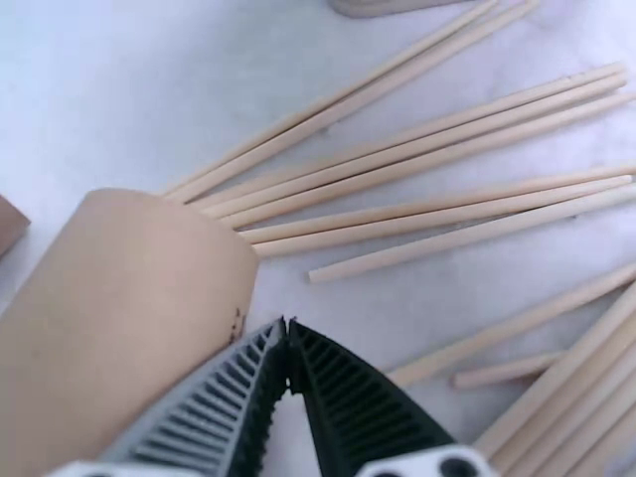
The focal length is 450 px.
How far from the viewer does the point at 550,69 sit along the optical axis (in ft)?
0.633

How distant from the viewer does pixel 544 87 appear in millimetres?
189

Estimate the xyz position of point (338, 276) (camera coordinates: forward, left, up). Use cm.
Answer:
(17.2, -0.8, -1.4)

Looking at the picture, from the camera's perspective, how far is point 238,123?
19.6 centimetres

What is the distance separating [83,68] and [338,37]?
12.2 cm

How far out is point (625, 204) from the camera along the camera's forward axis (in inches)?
6.67

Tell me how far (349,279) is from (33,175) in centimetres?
14.5

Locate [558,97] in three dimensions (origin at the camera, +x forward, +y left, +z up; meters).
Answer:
(0.187, -0.100, 0.059)

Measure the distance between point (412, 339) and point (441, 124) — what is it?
3.51 inches

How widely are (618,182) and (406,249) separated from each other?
0.084m

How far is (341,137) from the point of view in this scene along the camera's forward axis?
0.625ft

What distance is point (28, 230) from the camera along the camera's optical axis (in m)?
0.186

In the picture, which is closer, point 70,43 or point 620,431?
point 620,431

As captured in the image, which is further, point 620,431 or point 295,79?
point 295,79

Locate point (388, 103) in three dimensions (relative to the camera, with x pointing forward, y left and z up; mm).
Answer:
(195, -30, 59)

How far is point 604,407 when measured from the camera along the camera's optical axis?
142 millimetres

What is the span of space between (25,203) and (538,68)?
226mm

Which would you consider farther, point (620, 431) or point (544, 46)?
point (544, 46)

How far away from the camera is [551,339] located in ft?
0.512

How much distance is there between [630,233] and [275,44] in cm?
16.7

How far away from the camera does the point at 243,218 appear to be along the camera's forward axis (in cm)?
18.0
